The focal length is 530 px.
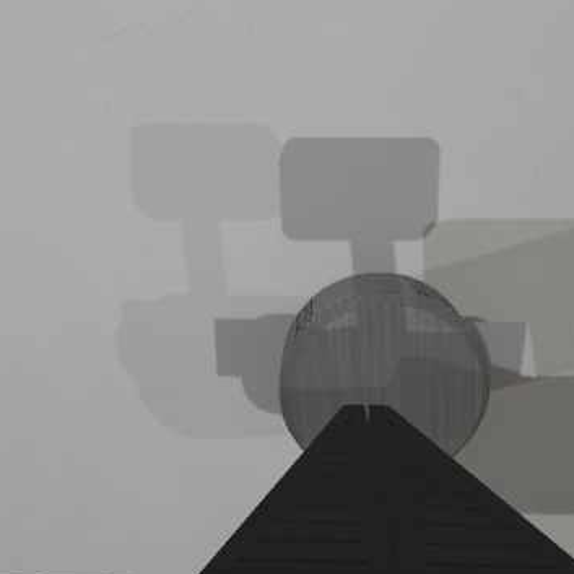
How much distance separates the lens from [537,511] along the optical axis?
0.861ft

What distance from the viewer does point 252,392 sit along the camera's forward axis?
0.250 m

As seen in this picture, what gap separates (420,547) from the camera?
0.228ft

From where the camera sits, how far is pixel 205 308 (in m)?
0.239

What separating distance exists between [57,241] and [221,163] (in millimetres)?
79

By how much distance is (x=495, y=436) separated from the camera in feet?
0.825

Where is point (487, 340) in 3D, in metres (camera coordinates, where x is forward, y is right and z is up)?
(0.237, 0.091, -0.024)

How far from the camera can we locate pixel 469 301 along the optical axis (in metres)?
0.232

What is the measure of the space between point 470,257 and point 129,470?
0.626 ft

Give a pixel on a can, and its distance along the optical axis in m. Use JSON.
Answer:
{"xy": [384, 360], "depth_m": 0.204}

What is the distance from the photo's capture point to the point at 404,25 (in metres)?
0.202

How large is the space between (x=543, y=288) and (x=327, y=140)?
11.4 cm

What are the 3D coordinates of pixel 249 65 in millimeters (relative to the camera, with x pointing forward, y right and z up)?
(209, -14, 87)

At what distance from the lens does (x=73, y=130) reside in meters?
0.219
